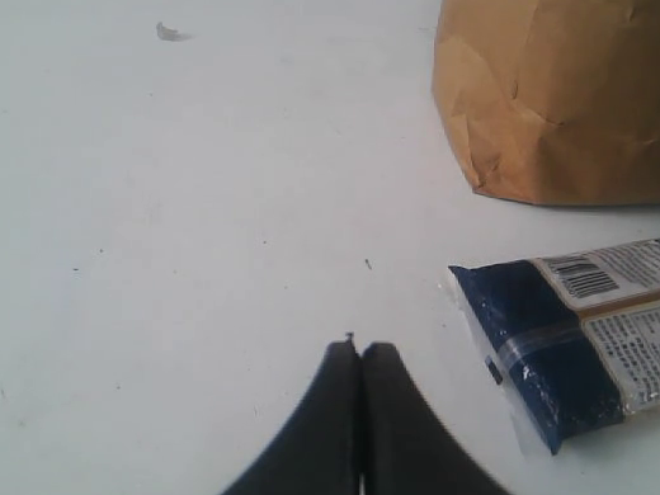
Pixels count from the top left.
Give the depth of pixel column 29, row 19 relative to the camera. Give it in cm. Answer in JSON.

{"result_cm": 48.4}

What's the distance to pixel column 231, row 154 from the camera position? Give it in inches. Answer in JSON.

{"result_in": 15.0}

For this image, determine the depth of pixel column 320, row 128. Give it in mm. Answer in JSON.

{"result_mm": 407}

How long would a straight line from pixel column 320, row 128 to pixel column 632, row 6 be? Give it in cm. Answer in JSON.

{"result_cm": 19.9}

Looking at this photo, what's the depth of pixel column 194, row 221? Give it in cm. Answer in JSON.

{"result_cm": 33.9}

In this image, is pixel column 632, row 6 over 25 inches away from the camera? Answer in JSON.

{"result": false}

